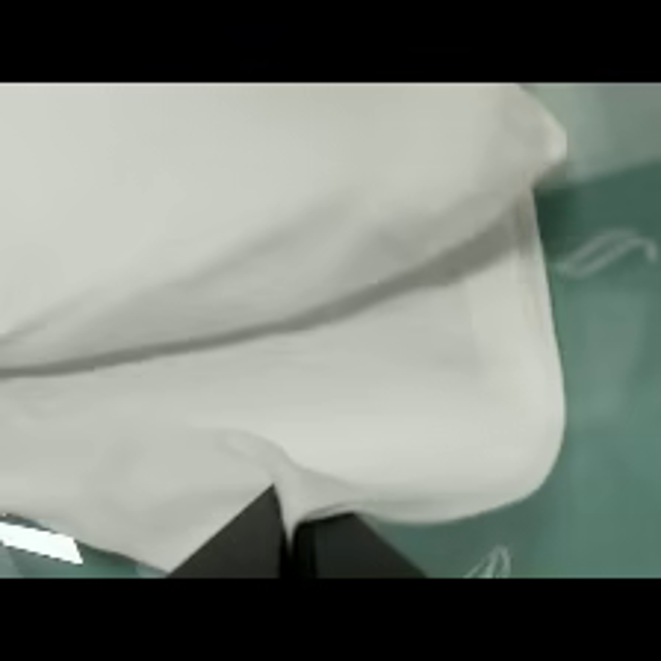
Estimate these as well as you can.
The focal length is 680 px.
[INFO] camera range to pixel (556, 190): 19.8 centimetres.
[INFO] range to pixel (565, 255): 20.2 centimetres.
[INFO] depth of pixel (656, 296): 19.0 centimetres.
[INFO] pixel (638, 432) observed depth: 20.3 centimetres.
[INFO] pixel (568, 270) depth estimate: 20.3 centimetres.
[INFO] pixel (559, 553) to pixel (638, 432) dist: 5.3 centimetres.
